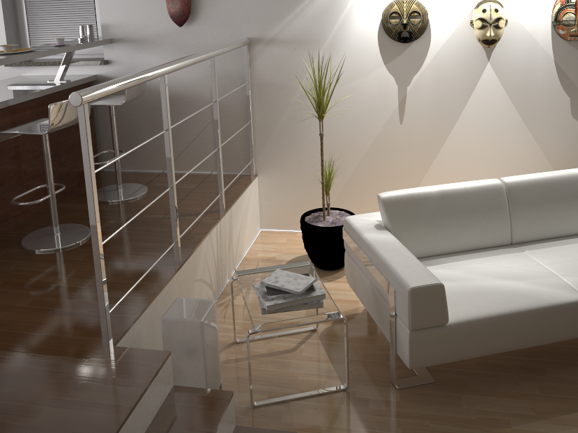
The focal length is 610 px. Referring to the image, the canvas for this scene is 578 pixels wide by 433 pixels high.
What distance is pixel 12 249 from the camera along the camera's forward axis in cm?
356

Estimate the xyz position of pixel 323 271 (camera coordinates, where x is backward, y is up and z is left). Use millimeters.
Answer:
(-4163, -351, -225)

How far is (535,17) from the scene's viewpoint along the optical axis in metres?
3.88

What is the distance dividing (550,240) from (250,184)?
6.74 ft

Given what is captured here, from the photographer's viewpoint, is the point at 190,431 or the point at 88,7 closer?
the point at 190,431

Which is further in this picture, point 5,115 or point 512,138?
point 512,138

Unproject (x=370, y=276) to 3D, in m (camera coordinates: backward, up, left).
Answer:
(-3.15, -0.29, -0.41)

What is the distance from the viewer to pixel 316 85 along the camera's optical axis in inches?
149

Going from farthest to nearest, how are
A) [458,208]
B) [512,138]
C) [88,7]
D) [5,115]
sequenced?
[88,7] > [512,138] > [5,115] > [458,208]

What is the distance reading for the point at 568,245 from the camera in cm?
342

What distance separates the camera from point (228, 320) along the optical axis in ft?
11.9

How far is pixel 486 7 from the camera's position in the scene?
12.6 feet

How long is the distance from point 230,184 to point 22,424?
2512mm

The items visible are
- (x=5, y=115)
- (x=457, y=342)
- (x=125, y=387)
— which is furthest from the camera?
(x=5, y=115)

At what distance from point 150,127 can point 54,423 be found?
2904 millimetres

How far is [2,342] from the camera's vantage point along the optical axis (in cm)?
267

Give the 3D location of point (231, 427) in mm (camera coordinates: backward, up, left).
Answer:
(-2561, -803, 222)

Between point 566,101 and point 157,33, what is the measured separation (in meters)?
2.96

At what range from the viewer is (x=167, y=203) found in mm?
4166

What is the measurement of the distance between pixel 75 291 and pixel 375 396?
1495 millimetres

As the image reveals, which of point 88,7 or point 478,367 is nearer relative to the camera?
point 478,367

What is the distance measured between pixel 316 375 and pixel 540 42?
8.44ft

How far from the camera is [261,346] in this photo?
3.39 meters
